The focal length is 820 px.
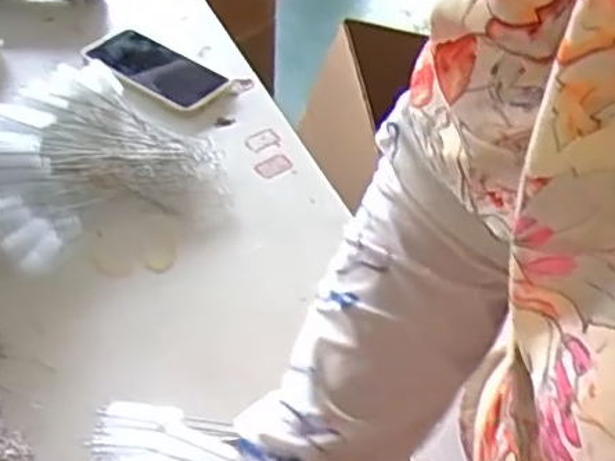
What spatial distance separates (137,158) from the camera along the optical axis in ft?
2.499

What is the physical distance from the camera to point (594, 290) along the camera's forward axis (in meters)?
0.244

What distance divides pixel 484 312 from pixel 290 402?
0.094 metres

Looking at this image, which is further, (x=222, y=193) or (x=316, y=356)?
(x=222, y=193)

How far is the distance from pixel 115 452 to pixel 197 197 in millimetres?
297

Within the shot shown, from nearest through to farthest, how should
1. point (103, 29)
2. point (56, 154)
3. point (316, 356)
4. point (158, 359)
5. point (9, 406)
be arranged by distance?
point (316, 356), point (9, 406), point (158, 359), point (56, 154), point (103, 29)

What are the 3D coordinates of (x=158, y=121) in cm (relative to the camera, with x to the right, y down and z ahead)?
(-14.8, -10.9, 81.2)

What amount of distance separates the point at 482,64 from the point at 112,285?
46.4 cm

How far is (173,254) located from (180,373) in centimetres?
11.9

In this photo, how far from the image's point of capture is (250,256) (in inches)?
28.68

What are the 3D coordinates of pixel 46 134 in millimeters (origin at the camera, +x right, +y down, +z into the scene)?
(-237, -87, 738)

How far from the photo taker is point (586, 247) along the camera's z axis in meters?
0.238

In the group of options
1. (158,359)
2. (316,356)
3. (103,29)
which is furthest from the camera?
(103,29)

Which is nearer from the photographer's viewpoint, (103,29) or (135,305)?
(135,305)

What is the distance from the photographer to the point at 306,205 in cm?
77.8

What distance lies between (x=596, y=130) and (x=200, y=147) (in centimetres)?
61.1

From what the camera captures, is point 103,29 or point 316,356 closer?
point 316,356

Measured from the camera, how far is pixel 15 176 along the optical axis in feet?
2.300

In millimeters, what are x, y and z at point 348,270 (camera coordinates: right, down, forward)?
(18, 18, 367)

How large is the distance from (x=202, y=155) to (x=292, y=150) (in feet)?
0.316

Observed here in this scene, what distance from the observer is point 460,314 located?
35.9 centimetres

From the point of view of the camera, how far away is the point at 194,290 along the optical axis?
69.5 cm

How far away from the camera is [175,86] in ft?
2.840
